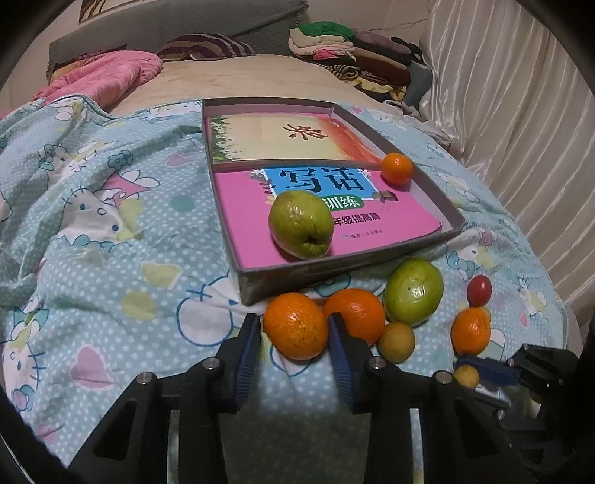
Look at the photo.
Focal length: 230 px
**depth of the spot at (154, 269)
Options: 0.245 meters | 0.125 meters**
0.125 meters

**From the camera, how far is the spot at (301, 424)?
Options: 0.332 meters | 0.636 meters | 0.173 meters | 0.091 meters**
0.091 meters

**Compute the depth of the spot at (453, 242) in camera coordinates.
Options: 0.041 meters | 0.086 meters | 0.179 meters | 0.376 meters**
0.179 meters

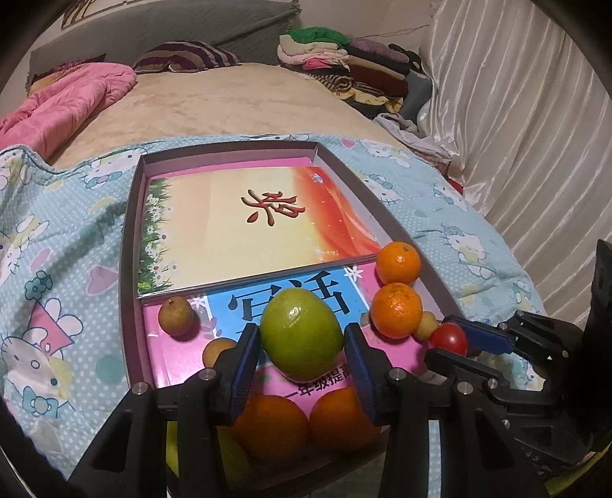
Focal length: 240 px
**depth of the spot at (308, 153)
Options: 0.288 meters | 0.163 meters**
0.288 meters

**From the camera, how far is the spot at (153, 275)?
Options: 0.141 meters | 0.242 meters | 0.082 meters**
0.141 meters

**Compute the depth of the spot at (370, 160) in camera coordinates.
Options: 0.773 meters | 0.529 meters | 0.247 meters | 0.361 meters**
0.361 meters

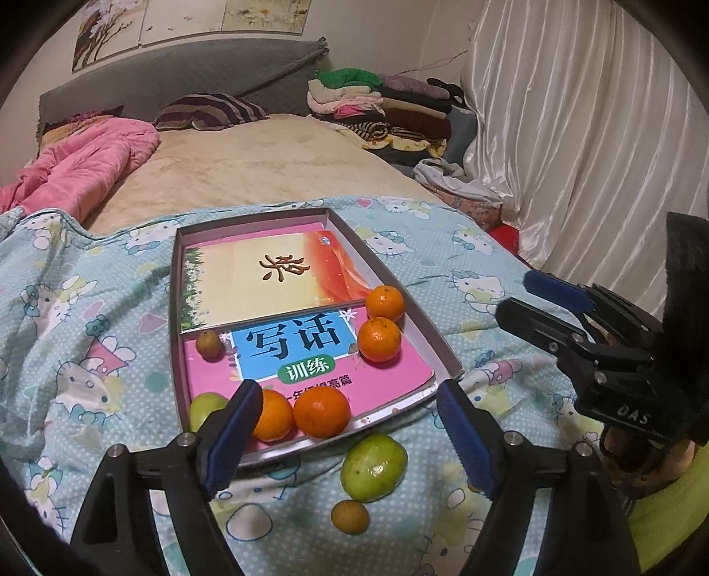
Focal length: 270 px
**depth of the spot at (413, 390)
Options: 0.111 meters | 0.229 meters | 0.160 meters**
0.229 meters

**From the camera, how far is the spot at (461, 390)?
Options: 0.154 meters | 0.104 meters**
0.104 meters

**Compute the depth of the spot at (458, 307) in camera coordinates.
Options: 1.548 meters | 0.529 meters | 0.905 meters | 0.309 meters**
0.309 meters

